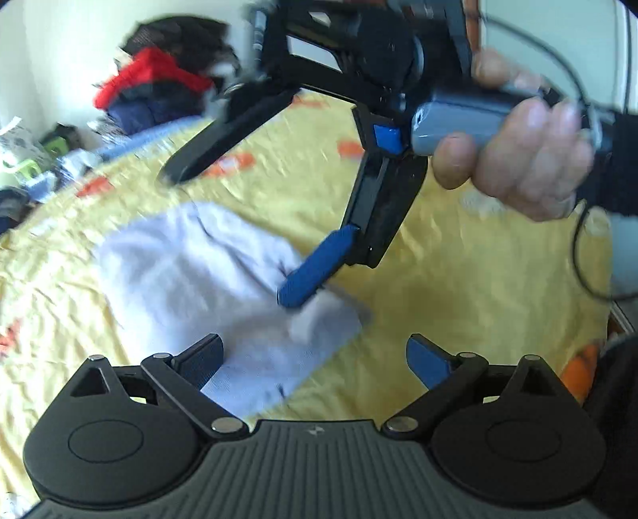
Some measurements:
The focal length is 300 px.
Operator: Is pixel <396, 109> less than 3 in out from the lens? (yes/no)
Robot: no
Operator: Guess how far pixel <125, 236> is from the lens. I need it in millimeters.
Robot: Maybe 280 mm.
